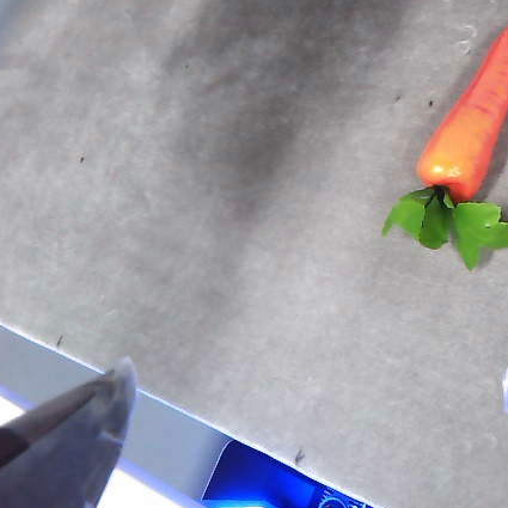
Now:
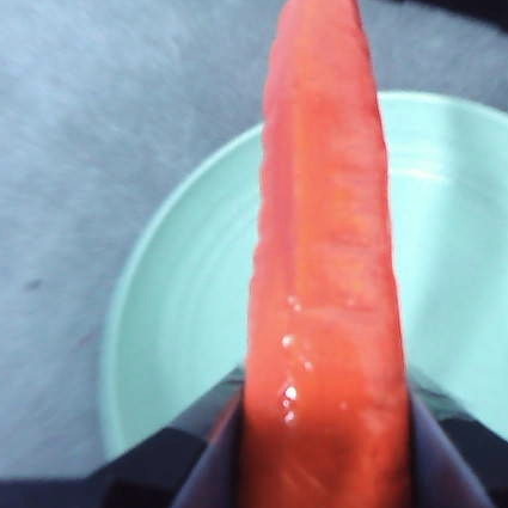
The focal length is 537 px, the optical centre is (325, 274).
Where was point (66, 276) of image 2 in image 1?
[97, 150]
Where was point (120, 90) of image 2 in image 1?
[104, 46]
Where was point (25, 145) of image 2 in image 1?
[60, 92]
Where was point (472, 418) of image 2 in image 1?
on the gripper
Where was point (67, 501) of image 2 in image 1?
on the gripper
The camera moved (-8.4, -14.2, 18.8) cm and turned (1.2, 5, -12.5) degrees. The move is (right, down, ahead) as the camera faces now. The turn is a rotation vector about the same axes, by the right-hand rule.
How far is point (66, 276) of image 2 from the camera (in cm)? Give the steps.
Match in image 1: (97, 150)
Lens distortion: small
Without the rotation = (97, 150) rotated by (-1.2, -5, 12.5) degrees = (74, 104)
Parallax in y = 104 − 276 = -172 px
Pixels from centre = 104 − 274 = -170 px
Depth = (focal length × move down − pixels from centre × move ahead) ÷ parallax = (537 × (-14.2) − (-170) × 18.8) ÷ (-172) = (-7625.4 − (-3196)) ÷ (-172) = -4429.4 ÷ (-172) = 25.8 cm
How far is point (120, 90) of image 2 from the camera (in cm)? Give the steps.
Match in image 1: (104, 46)
Lens distortion: small
Without the rotation = (104, 46) rotated by (-1.2, -5, 12.5) degrees = (106, 3)
Parallax in y = 3 − 90 = -87 px
Pixels from centre = 3 − 274 = -271 px
Depth = (focal length × move down − pixels from centre × move ahead) ÷ parallax = (537 × (-14.2) − (-271) × 18.8) ÷ (-87) = (-7625.4 − (-5094.8)) ÷ (-87) = -2530.6 ÷ (-87) = 29.1 cm
